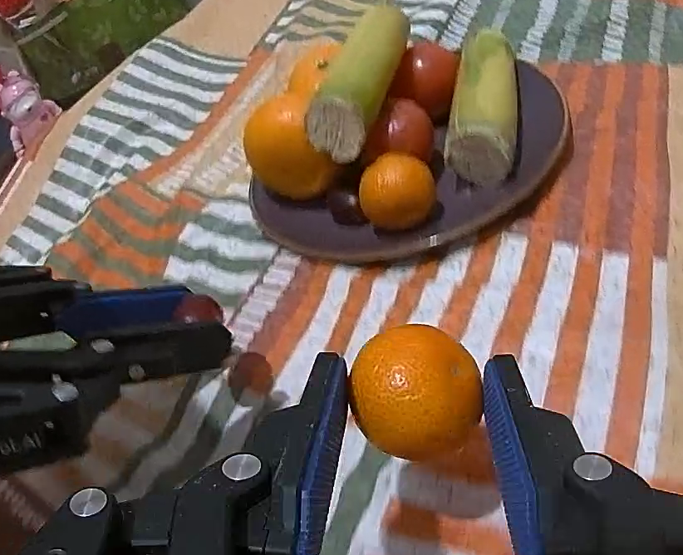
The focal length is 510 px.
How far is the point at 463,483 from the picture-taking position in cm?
15.9

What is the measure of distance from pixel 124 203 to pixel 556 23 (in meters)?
0.37

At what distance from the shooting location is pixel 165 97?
44.5 cm

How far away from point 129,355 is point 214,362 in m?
0.04

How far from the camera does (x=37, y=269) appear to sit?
182 millimetres

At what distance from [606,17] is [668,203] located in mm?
226

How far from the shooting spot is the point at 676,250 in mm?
194

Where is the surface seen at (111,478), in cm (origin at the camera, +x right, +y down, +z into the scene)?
(-9.9, 8.5, 19.0)

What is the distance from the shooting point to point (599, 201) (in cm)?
21.9

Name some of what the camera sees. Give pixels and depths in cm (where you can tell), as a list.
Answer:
- red fruit (202,309)
- small orange (415,390): 11.1 cm

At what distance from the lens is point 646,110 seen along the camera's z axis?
0.24m

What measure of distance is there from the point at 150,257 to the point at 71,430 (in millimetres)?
220

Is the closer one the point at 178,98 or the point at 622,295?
the point at 622,295

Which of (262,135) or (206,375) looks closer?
(206,375)

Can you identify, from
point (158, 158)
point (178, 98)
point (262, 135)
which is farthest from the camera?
point (178, 98)

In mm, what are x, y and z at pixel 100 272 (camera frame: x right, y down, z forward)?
(-159, -2, 314)

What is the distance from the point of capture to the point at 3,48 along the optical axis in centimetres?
133.6

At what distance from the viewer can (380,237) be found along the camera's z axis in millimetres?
251
